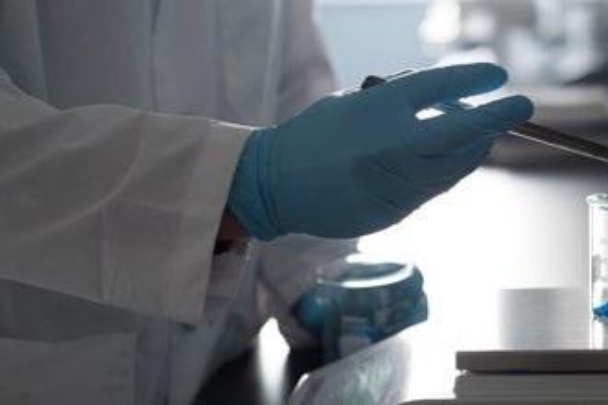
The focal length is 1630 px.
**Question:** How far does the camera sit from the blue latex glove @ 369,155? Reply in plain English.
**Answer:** Roughly 857 millimeters from the viewpoint.

